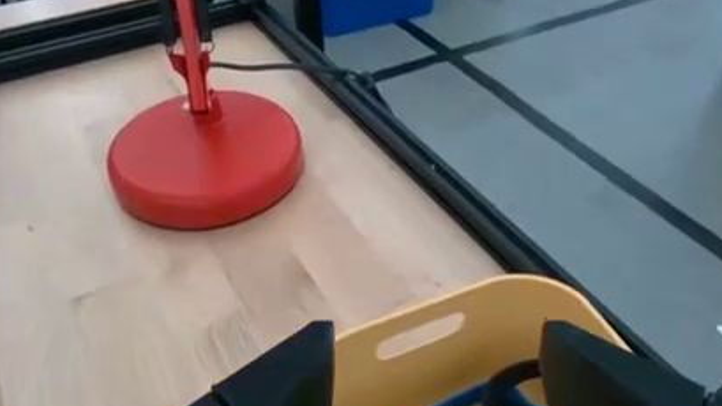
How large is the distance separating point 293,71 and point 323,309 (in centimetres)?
29.1

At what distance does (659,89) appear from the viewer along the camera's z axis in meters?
2.090

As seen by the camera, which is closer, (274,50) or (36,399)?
(36,399)

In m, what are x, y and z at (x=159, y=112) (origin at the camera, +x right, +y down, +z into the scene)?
(-0.161, -0.072, 0.471)

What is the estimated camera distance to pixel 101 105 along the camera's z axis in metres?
0.531

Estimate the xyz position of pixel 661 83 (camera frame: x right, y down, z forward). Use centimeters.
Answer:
(112.0, -44.2, 212.0)

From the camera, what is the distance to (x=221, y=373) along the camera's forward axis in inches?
12.74

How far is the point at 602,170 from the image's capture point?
5.756 feet

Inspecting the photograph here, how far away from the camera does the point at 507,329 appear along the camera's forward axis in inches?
10.85

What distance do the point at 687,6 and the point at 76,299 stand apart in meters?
2.946

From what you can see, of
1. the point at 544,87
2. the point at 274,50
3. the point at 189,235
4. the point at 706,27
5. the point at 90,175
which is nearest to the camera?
the point at 189,235

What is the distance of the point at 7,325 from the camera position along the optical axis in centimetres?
35.1

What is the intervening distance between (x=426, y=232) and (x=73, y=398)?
0.241 metres

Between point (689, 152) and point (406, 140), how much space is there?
5.582 ft

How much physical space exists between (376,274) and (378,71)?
1910mm

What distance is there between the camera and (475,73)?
2198 millimetres

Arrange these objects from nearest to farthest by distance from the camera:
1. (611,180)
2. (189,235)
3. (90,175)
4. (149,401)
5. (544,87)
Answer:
(149,401) → (189,235) → (90,175) → (611,180) → (544,87)

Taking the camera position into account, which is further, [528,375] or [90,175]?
[90,175]

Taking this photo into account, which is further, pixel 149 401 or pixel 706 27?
pixel 706 27

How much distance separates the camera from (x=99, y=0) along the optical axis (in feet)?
2.207

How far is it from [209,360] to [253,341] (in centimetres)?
2.7

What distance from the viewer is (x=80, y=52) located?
585 millimetres

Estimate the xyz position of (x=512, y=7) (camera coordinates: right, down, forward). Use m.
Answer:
(0.683, -0.870, 2.604)
